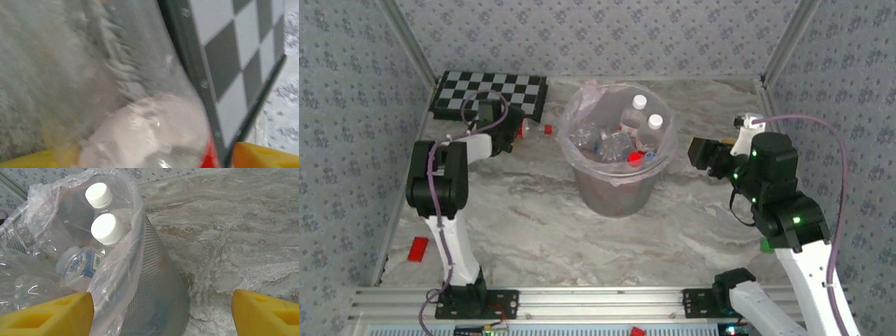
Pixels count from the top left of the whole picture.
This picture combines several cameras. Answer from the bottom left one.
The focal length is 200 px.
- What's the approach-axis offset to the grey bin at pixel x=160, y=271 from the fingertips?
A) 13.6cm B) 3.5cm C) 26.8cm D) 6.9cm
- A) 13.6cm
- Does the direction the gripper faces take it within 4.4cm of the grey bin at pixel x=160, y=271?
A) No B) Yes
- A) No
